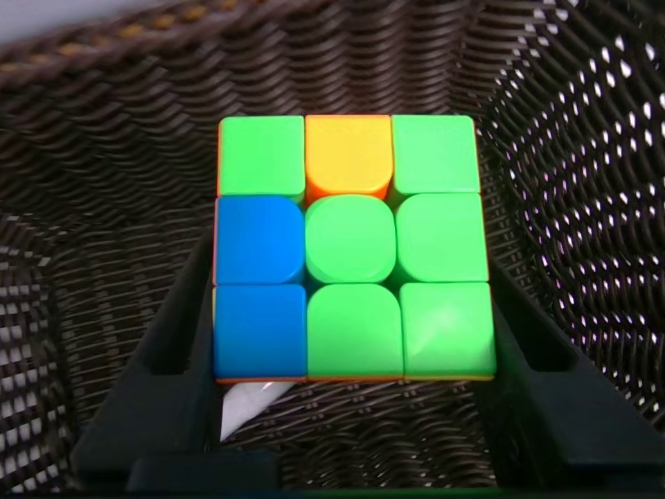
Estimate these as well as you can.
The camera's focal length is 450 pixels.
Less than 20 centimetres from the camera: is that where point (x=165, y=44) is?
yes
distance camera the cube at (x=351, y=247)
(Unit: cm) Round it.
10
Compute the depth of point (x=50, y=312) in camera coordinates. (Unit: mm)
215
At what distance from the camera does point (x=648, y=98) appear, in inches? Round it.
6
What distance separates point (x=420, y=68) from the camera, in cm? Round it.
19
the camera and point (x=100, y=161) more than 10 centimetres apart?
yes
